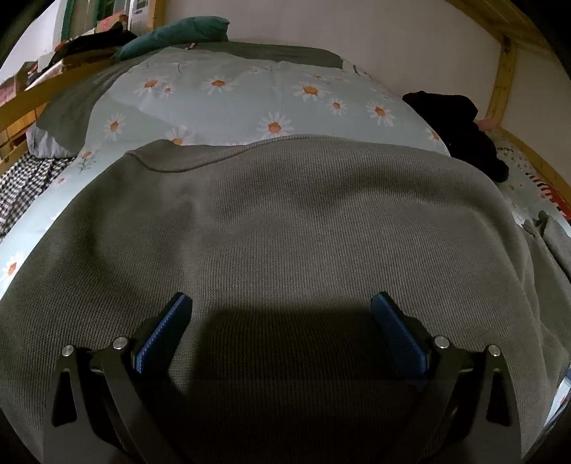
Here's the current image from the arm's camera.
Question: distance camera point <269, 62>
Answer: 42.6 cm

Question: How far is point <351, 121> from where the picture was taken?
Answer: 31.9 cm

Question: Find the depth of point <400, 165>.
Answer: 16.2 cm

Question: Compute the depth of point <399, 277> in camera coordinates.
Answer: 12.8 cm

